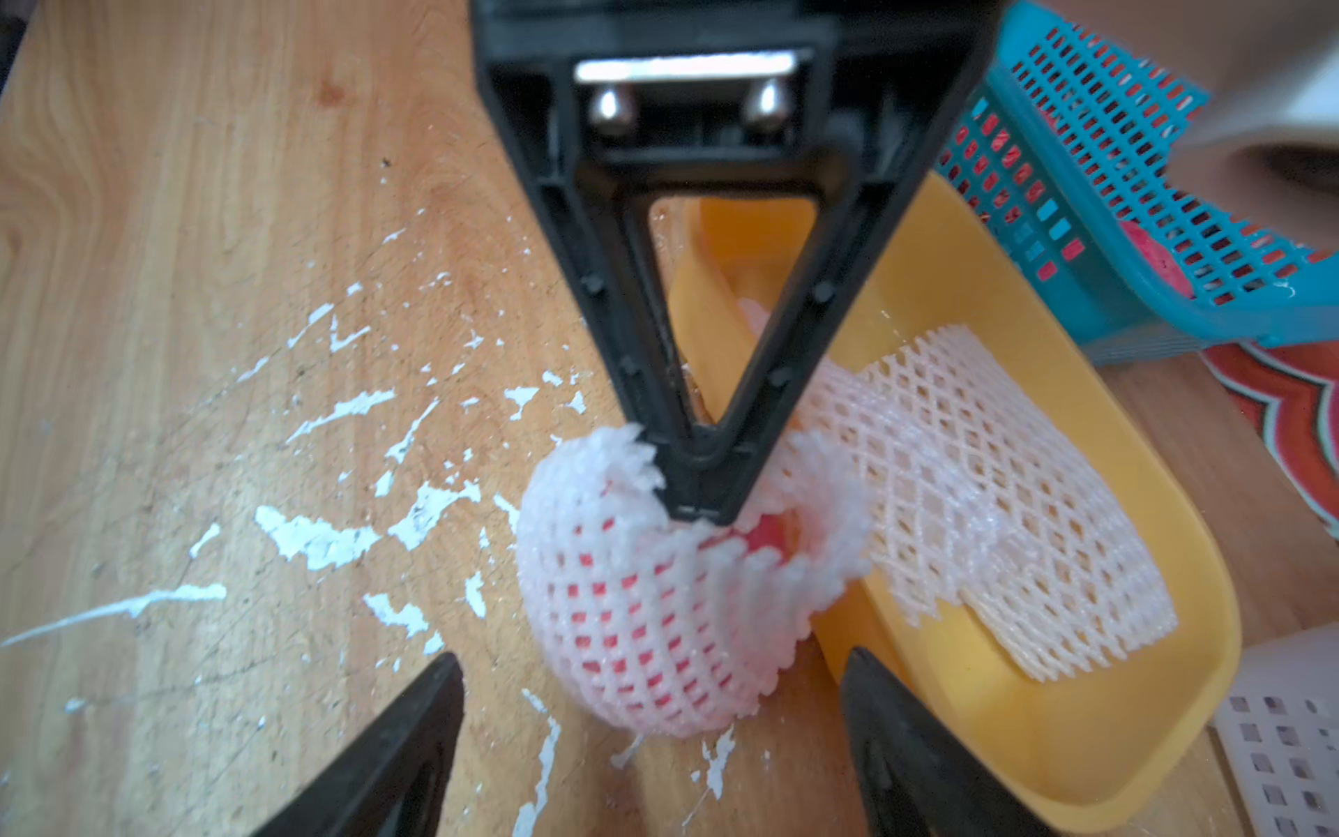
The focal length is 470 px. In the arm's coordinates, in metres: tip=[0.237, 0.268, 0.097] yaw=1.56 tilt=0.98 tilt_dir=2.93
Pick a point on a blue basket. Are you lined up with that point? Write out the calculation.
Blue basket: pixel (1053, 158)
Going straight down, the gripper lands at: (643, 675)
Gap right in the picture ≈ 0.167 m
Gap up in the picture ≈ 0.184 m
Picture right, in the arm's axes = (cos(yaw), sin(yaw)) = (cos(1.56), sin(1.56)) = (0.011, 1.000)
Picture up, in the arm's axes = (-sin(yaw), cos(yaw)) = (-1.000, 0.011)
Move = gap right * picture right + gap up * picture up = 0.167 * (0.011, 1.000) + 0.184 * (-1.000, 0.011) = (-0.182, 0.169) m
Goal = tip + move = (0.237, 0.268) + (-0.182, 0.169) = (0.055, 0.437) m
Length of the move = sqrt((-0.182)^2 + 0.169^2) = 0.248 m
Lined up (within 0.02 m)? 0.248 >= 0.02, so no
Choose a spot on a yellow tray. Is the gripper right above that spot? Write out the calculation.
Yellow tray: pixel (1085, 739)
Going straight down, the gripper lands at: (643, 675)
Gap right in the picture ≈ 0.168 m
Gap up in the picture ≈ -0.016 m
Picture right, in the arm's axes = (cos(yaw), sin(yaw)) = (cos(1.56), sin(1.56)) = (0.011, 1.000)
Picture up, in the arm's axes = (-sin(yaw), cos(yaw)) = (-1.000, 0.011)
Move = gap right * picture right + gap up * picture up = 0.168 * (0.011, 1.000) + (-0.016) * (-1.000, 0.011) = (0.018, 0.168) m
Goal = tip + move = (0.237, 0.268) + (0.018, 0.168) = (0.255, 0.436) m
Length of the move = sqrt(0.018^2 + 0.168^2) = 0.169 m
Lined up (within 0.02 m)? 0.169 >= 0.02, so no
